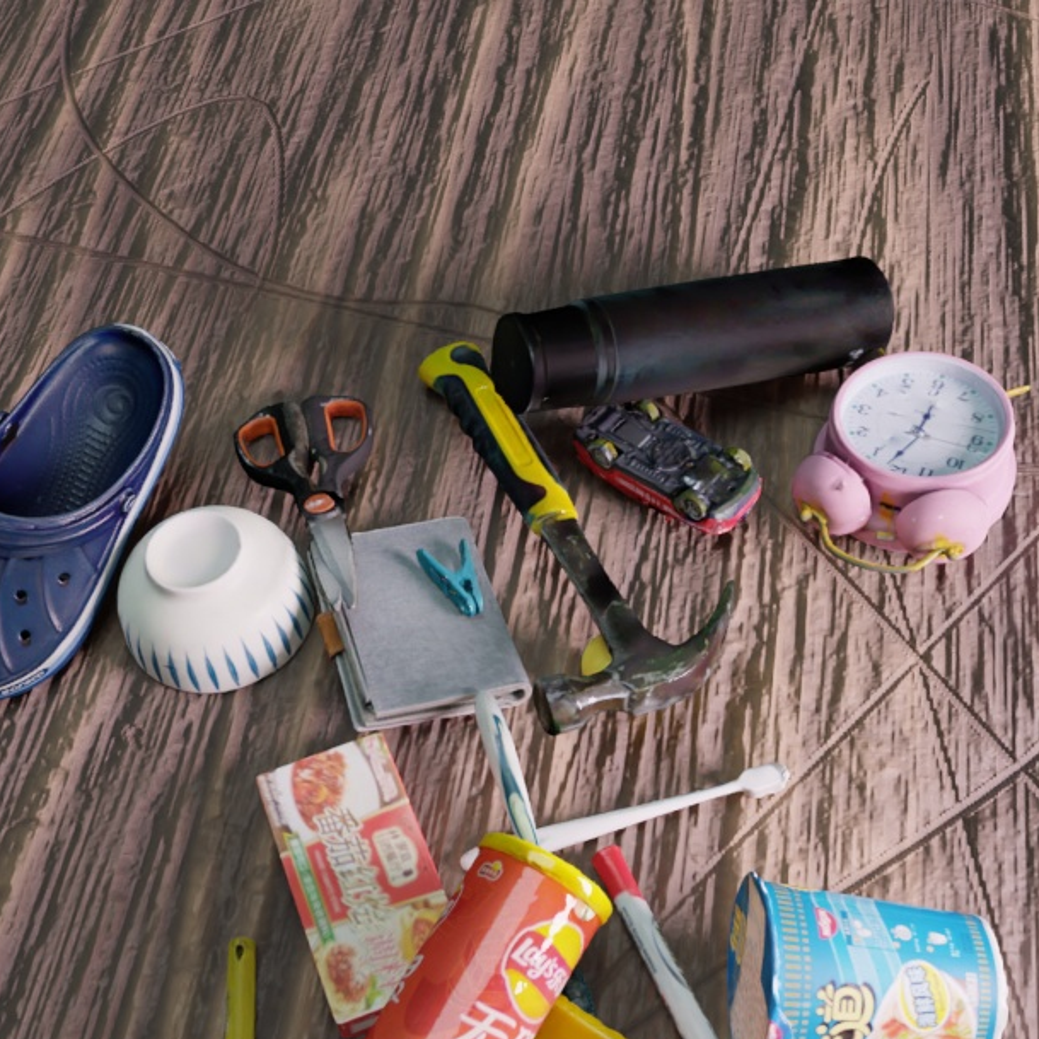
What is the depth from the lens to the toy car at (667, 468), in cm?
94.1
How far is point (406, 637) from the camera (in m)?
0.887
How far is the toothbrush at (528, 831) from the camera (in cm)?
81.4
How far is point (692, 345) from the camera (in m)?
0.921
